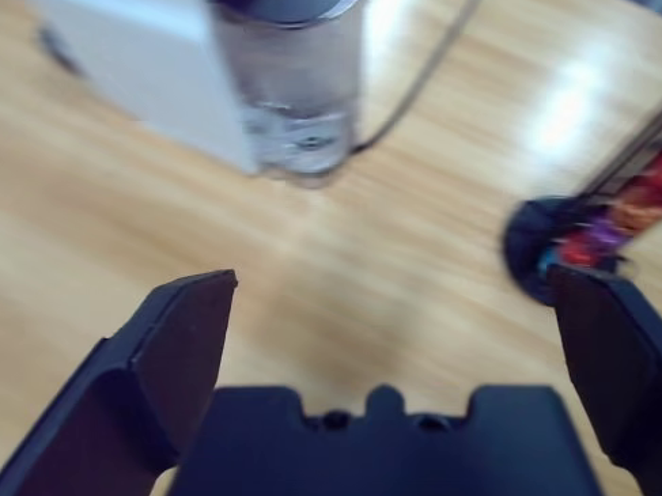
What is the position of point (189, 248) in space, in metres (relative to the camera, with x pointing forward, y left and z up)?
(0.370, 0.121, -0.001)

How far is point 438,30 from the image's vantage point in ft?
1.508

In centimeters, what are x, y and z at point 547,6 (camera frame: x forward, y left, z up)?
(47.1, -25.1, 28.2)

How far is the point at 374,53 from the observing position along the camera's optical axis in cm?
45.0

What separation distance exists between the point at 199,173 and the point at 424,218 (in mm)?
212

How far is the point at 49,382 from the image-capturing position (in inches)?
12.92

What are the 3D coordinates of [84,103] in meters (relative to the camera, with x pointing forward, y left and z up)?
(0.435, 0.234, 0.136)

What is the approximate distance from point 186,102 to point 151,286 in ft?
0.490

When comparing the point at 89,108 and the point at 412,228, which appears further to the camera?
the point at 89,108

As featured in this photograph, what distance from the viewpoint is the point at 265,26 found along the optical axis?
23.6 centimetres

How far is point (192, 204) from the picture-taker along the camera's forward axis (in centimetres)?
38.7

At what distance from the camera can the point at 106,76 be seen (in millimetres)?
380

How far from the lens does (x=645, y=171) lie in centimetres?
21.0

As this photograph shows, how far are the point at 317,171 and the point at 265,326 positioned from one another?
0.466 ft

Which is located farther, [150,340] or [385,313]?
[385,313]

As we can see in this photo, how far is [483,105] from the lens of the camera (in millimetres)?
420

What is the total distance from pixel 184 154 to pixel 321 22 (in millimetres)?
219

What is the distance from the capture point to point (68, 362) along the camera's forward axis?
1.095 ft

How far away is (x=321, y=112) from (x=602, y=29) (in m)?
0.390

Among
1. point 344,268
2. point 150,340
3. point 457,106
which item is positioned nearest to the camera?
point 150,340

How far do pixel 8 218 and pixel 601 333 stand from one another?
45.7 cm

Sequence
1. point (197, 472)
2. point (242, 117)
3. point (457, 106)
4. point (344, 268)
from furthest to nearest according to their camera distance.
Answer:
point (457, 106) → point (344, 268) → point (242, 117) → point (197, 472)

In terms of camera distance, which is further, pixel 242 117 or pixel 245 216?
pixel 245 216
